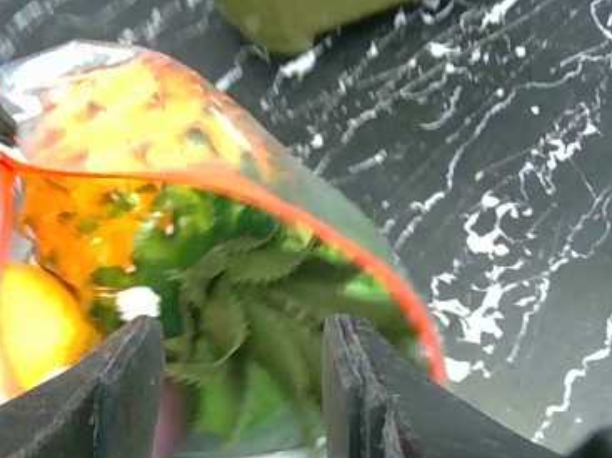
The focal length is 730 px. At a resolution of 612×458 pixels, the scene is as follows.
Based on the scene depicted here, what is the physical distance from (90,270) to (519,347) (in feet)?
0.888

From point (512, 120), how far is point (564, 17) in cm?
9.1

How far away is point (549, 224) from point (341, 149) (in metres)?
0.145

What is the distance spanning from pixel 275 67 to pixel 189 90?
301mm

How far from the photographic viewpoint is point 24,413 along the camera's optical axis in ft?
0.298

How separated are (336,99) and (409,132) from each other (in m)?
0.060

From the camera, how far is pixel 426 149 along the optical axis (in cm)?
48.9

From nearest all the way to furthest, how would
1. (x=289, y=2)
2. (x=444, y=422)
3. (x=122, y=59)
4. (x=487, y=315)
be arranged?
(x=444, y=422) < (x=122, y=59) < (x=487, y=315) < (x=289, y=2)

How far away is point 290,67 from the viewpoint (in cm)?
53.8

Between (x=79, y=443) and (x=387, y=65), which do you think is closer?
(x=79, y=443)

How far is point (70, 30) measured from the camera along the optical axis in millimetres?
596

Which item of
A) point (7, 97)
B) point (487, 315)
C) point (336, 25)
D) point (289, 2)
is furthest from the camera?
point (336, 25)

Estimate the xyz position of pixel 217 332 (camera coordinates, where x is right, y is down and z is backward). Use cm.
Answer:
(-2.9, 3.4, -23.8)

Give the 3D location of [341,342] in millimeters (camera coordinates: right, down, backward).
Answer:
(6, 22, -137)

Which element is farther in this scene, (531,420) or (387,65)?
(387,65)

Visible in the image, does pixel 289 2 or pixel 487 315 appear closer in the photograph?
pixel 487 315

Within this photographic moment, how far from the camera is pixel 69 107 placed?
0.220m

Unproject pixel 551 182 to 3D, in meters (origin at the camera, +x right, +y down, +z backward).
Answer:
(0.154, -0.029, -0.463)

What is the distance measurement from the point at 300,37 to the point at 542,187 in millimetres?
199

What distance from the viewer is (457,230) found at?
1.511 feet

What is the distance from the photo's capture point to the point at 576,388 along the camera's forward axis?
0.408m

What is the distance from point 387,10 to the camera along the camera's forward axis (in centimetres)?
54.4

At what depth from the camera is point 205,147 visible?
221 mm
